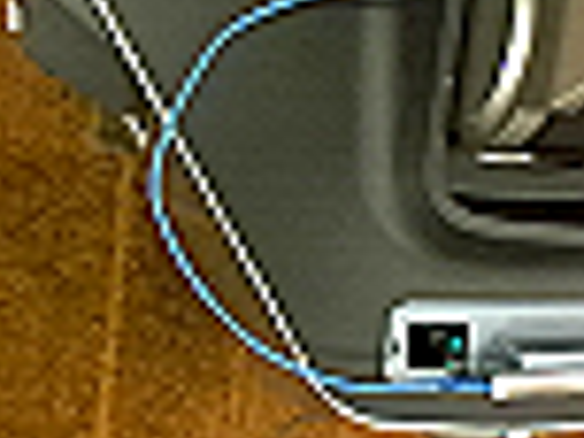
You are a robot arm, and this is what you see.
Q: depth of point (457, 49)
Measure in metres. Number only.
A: 0.369
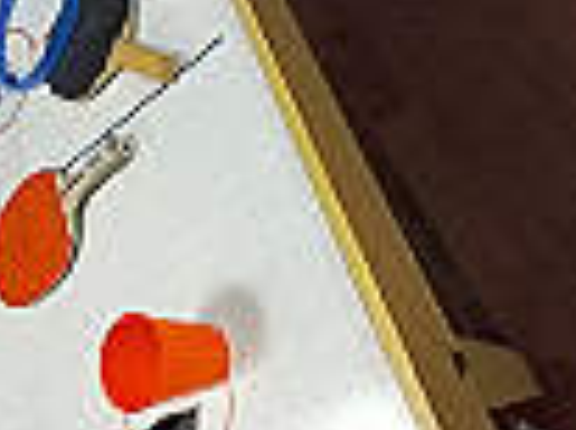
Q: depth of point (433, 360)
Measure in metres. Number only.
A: 0.354
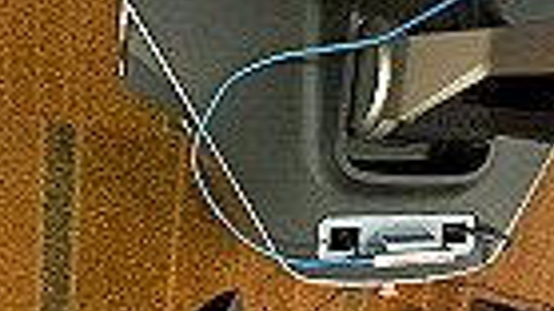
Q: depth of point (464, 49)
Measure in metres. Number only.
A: 0.261
